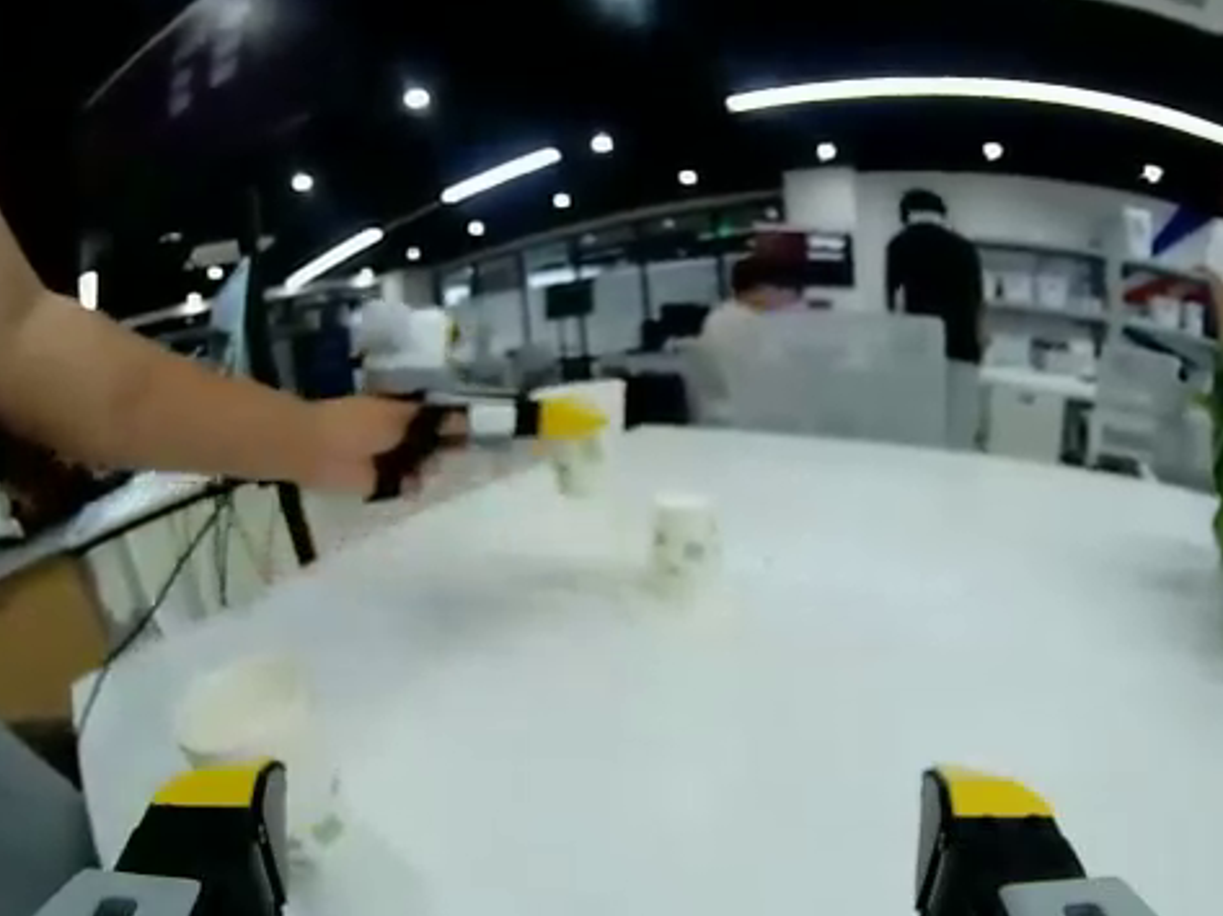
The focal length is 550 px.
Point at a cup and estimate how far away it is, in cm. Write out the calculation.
Location: (686, 549)
Opposite edges: (652, 545), (720, 545)
Size in pixels = 720 - 652 = 68 px
Physical size ≈ 5.9 cm
Depth = focal length × physical size / size in pixels = 550 × 5.9 / 68 = 47.7 cm
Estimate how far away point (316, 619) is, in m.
0.497
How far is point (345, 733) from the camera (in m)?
0.333
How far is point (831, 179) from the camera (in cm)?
402.4
